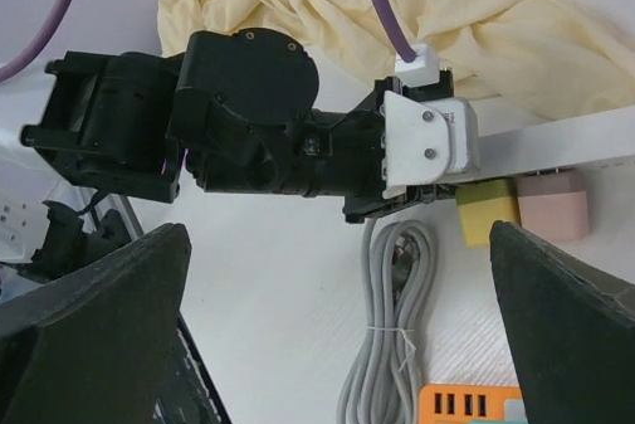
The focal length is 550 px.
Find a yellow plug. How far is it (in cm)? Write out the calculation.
Location: (487, 203)
Edge pixels: (460, 218), (518, 206)
Size in the image = √((518 - 460)² + (218 - 206)²) = 59 px
Physical size ≈ 4.2 cm
Depth = focal length × physical size / size in the image = 550 × 4.2 / 59 = 39.2 cm
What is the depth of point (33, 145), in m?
0.300
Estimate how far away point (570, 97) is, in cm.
39.8
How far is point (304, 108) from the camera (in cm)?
26.8
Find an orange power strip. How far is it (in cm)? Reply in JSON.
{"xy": [453, 404], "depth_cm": 35.8}
